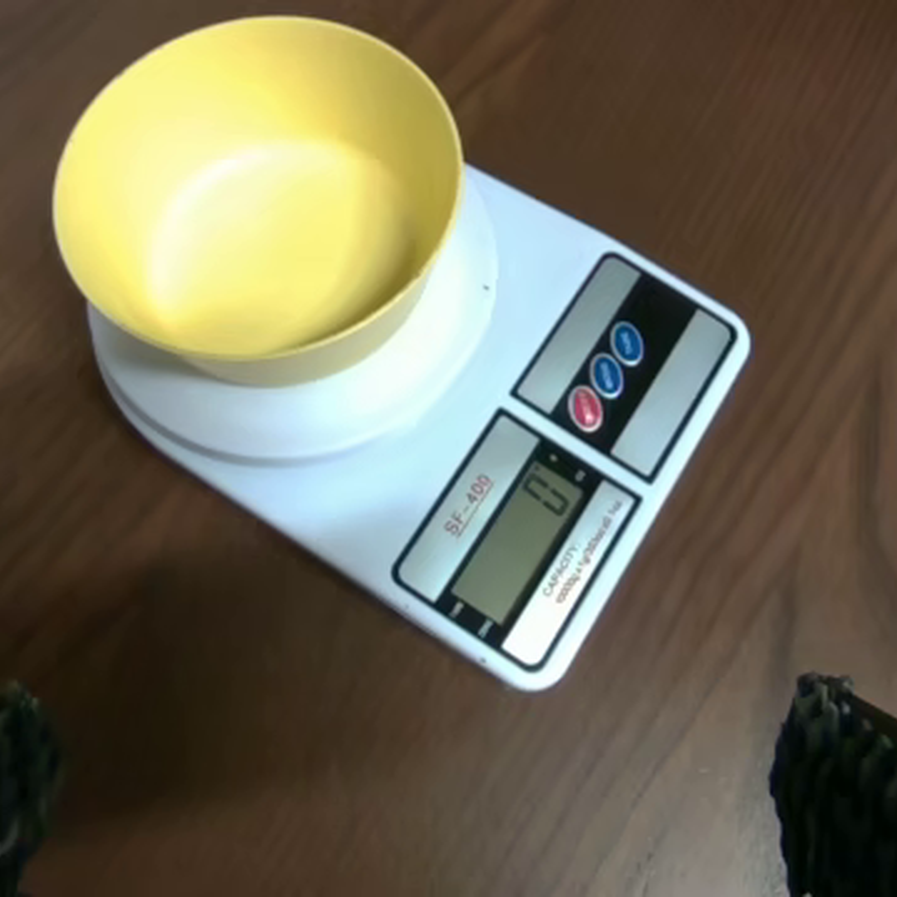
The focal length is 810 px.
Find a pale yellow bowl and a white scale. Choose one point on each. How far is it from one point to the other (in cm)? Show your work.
Pale yellow bowl: at (257, 175), depth ~ 28.0 cm
White scale: at (462, 469), depth ~ 26.4 cm
Difference across the image ~ 12.3 cm
Depth difference = 28.0 - 26.4 = 1.6 cm
Straight-line distance = sqrt(difference across the image**2 + depth difference**2) = sqrt(12.3**2 + 1.6**2) = 12.4 cm
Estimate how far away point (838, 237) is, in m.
0.313
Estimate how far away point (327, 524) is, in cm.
25.8
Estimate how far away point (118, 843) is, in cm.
24.9
